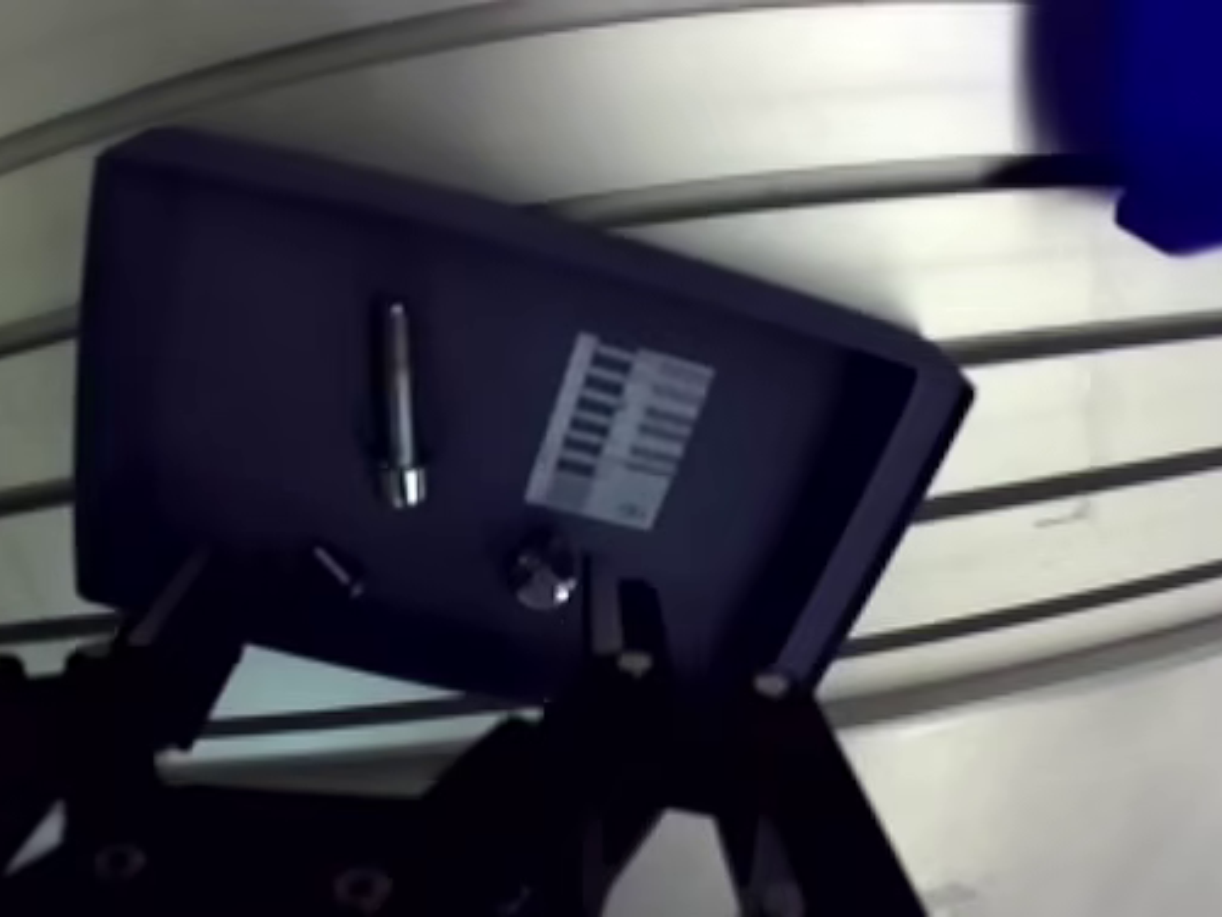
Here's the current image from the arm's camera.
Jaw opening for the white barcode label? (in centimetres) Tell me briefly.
3.6 cm wide.
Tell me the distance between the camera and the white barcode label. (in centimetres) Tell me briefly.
Its depth is about 23.6 cm.
